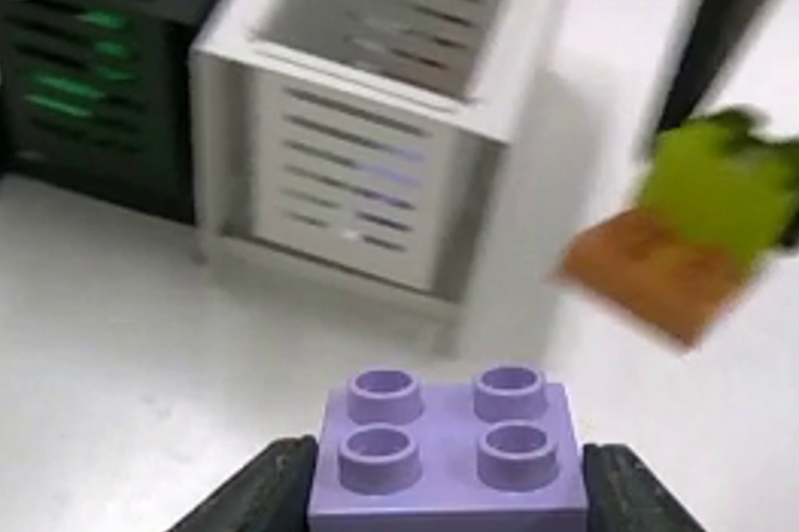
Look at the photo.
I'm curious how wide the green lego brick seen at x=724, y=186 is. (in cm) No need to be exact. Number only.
3
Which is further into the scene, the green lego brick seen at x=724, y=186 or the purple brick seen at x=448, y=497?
green lego brick
